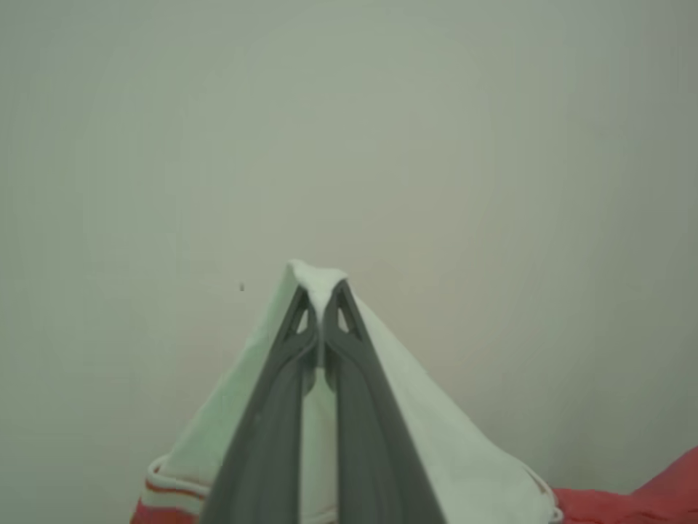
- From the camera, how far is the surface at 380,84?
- 37.7 centimetres.
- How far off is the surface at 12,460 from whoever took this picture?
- 26.6 centimetres.
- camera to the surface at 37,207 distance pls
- 25.7 centimetres.
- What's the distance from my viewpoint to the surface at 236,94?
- 32.5 centimetres.
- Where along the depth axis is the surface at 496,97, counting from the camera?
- 43.9 centimetres.
